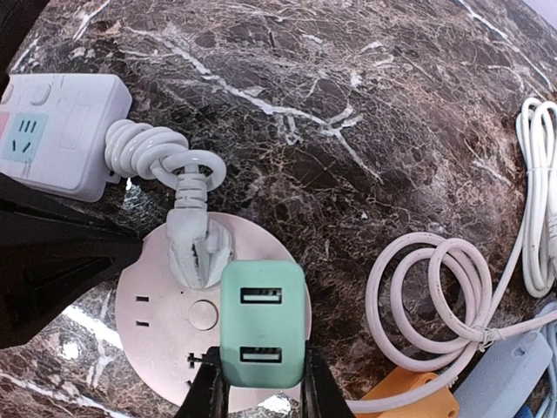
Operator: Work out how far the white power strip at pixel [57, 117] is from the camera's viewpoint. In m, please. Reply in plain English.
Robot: Estimated at 0.146 m.
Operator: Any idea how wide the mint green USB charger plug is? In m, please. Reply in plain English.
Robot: roughly 0.024 m
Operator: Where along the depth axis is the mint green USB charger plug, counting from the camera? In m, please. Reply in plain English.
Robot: I'd estimate 0.086 m.
